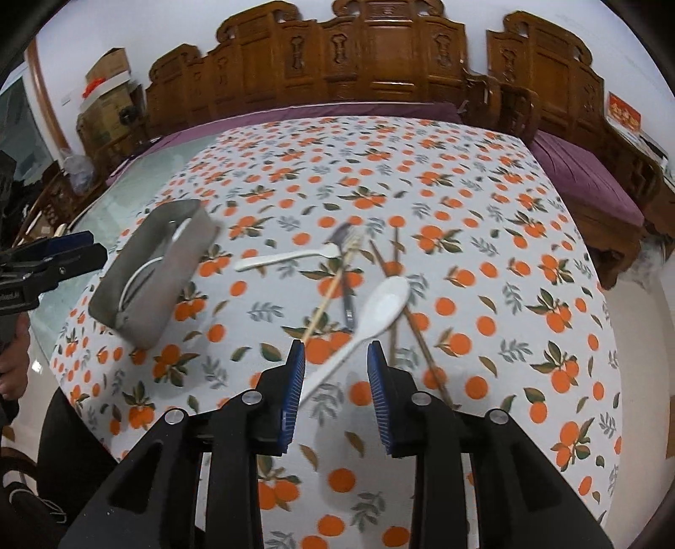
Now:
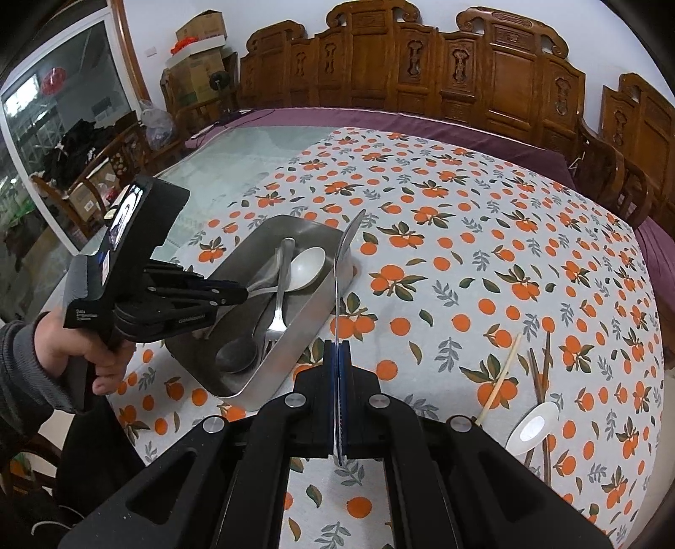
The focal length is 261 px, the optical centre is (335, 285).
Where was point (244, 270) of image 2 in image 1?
[140, 257]
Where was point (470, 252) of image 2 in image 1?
[315, 188]
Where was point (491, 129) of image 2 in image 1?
[379, 99]
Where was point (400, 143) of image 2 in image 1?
[273, 129]
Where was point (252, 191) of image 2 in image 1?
[152, 200]
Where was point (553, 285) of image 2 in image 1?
[403, 192]
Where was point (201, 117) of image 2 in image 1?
[117, 154]
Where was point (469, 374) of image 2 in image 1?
[309, 275]
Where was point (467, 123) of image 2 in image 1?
[354, 99]
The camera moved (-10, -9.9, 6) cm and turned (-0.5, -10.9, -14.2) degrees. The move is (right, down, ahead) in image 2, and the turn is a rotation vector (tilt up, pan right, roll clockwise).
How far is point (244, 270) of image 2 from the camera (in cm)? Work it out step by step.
Same point in image 1: (140, 257)
Lens distortion: too large to triangulate
Estimated depth ≈ 30.5 cm
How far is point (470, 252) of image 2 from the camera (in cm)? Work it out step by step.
Same point in image 1: (315, 188)
Lens distortion: too large to triangulate
Estimated depth ≈ 30.6 cm
